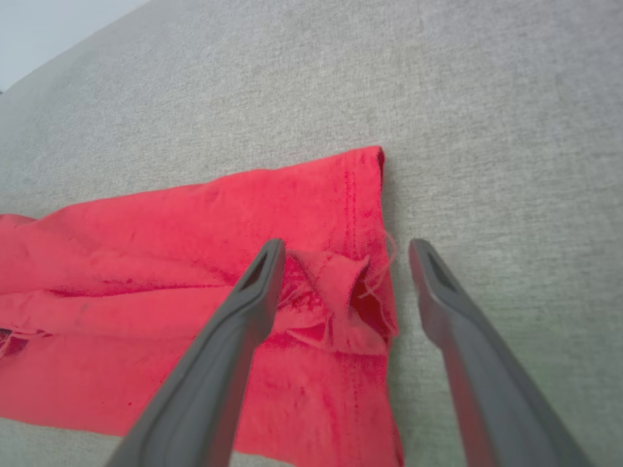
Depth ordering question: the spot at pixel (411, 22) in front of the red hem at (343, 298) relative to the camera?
no
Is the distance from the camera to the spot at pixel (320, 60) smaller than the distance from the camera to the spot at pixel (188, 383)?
no
